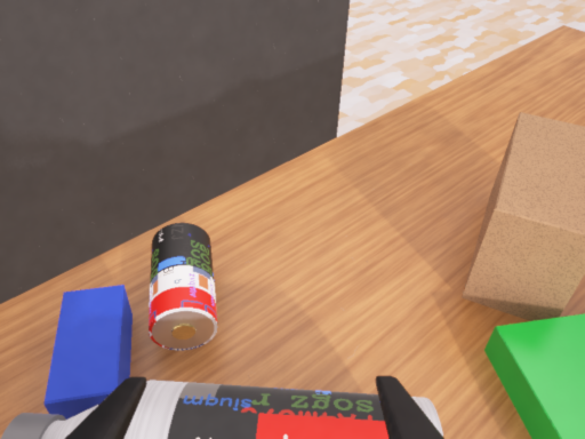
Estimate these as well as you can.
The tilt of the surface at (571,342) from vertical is 90°.
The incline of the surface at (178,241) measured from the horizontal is 1°.
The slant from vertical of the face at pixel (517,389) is 0°.
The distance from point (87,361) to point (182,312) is 45 millimeters.
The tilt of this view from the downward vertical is 49°.
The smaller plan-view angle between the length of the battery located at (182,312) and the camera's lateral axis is 80°.
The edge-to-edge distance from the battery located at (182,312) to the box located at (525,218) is 136 millimeters.
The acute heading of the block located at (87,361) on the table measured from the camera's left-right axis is 79°.
